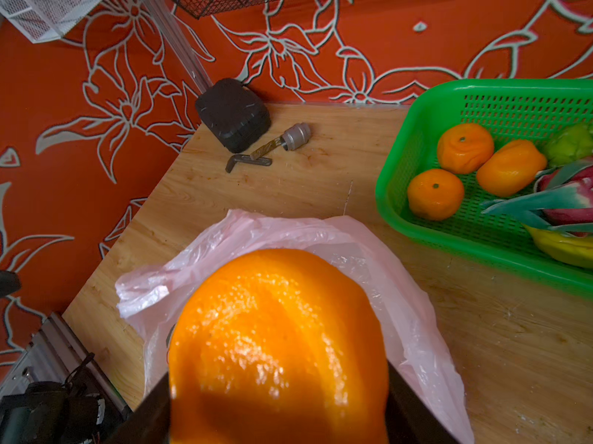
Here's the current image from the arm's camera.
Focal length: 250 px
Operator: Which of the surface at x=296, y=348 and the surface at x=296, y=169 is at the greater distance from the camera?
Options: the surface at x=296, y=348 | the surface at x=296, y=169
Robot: the surface at x=296, y=169
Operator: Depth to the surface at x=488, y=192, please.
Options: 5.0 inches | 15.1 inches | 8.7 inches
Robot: 15.1 inches
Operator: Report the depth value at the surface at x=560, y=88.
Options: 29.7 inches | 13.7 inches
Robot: 13.7 inches
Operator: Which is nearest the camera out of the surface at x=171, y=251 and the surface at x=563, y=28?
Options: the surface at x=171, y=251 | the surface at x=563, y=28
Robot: the surface at x=563, y=28
